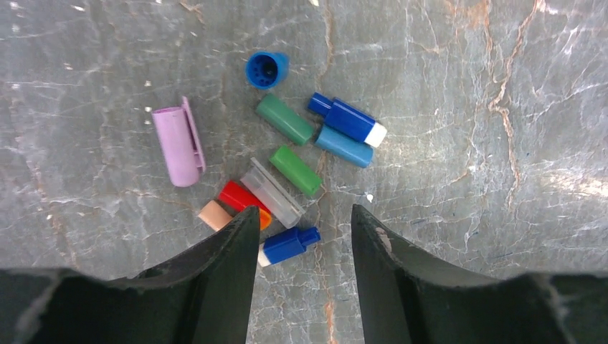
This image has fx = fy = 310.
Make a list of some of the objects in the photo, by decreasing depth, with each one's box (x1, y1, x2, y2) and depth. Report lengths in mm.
- blue plastic cap: [298, 226, 320, 247]; 180 mm
- clear plastic cap: [241, 158, 305, 229]; 171 mm
- bright green cap: [270, 145, 323, 196]; 164 mm
- blue plastic cap: [315, 125, 374, 168]; 160 mm
- bright green cap: [256, 94, 314, 145]; 157 mm
- blue plastic cap: [308, 92, 333, 118]; 154 mm
- purple pen cap: [152, 97, 206, 187]; 150 mm
- blue plastic cap: [245, 52, 289, 90]; 138 mm

